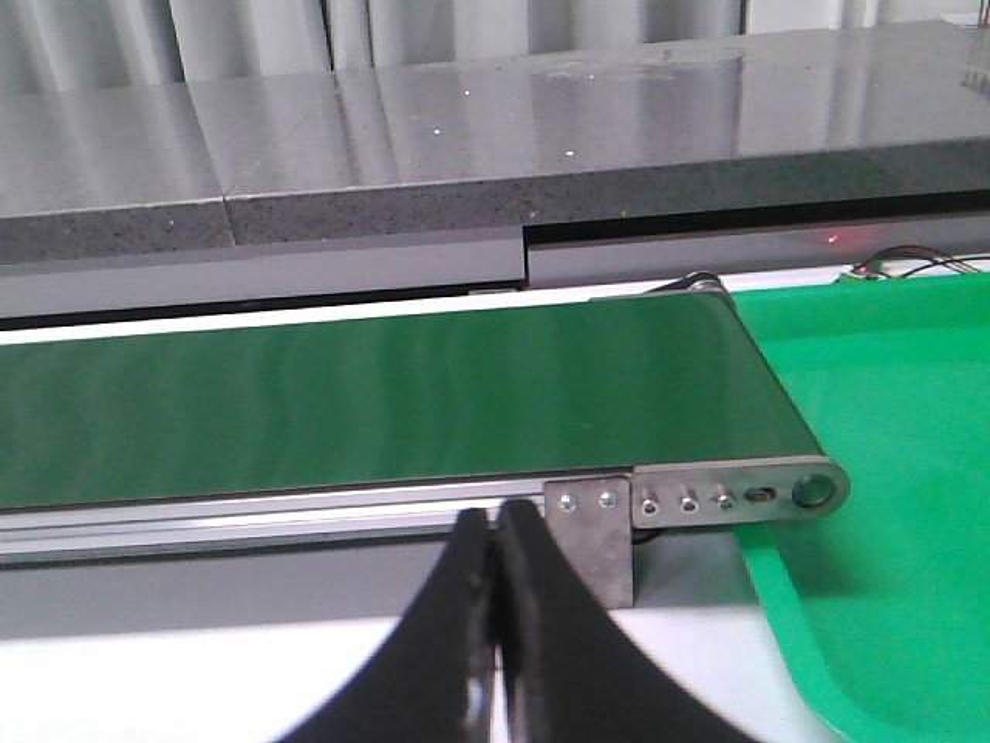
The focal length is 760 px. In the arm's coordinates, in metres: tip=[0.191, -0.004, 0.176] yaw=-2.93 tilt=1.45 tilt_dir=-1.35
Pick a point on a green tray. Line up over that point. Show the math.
Green tray: pixel (880, 463)
Spot straight below the gripper: below the picture
Offset right in the picture ≈ 0.181 m
Offset up in the picture ≈ 0.230 m
Picture right, in the arm's axes = (cos(yaw), sin(yaw)) = (cos(-2.93), sin(-2.93)) = (-0.978, -0.210)
Picture up, in the arm's axes = (-sin(yaw), cos(yaw)) = (0.210, -0.978)
Move = offset right * picture right + offset up * picture up = 0.181 * (-0.978, -0.210) + 0.230 * (0.210, -0.978) = (-0.129, -0.263) m
New position = tip + move = (0.191, -0.004) + (-0.129, -0.263) = (0.062, -0.267) m
Length of the move = sqrt((-0.129)^2 + (-0.263)^2) = 0.293 m
Already lined up (within 0.02 m)? 0.293 >= 0.02, so no
